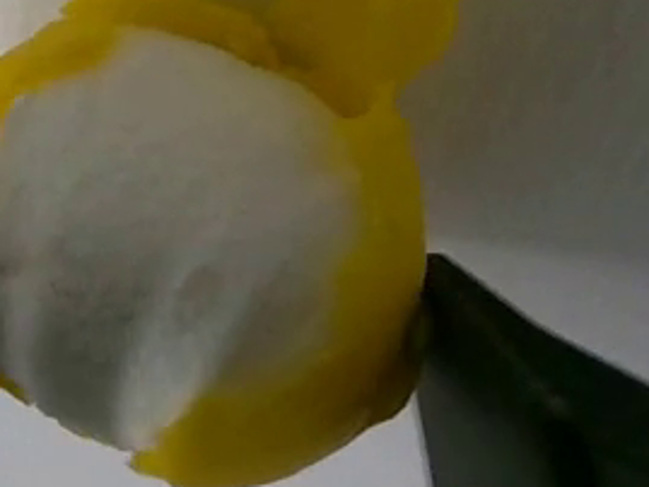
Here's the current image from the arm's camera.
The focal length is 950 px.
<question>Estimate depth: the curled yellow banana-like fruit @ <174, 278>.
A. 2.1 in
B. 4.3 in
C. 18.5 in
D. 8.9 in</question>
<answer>B.</answer>
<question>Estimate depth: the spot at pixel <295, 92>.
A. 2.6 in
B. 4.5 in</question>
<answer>B.</answer>
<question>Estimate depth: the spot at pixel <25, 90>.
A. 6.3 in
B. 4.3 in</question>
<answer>B.</answer>
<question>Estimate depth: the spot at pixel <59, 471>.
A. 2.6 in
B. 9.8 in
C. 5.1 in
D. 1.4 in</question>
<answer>B.</answer>
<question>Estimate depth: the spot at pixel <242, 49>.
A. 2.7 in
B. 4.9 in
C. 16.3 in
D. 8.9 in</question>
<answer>B.</answer>
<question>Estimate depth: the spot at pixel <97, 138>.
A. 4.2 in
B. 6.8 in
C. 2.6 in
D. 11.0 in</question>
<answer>A.</answer>
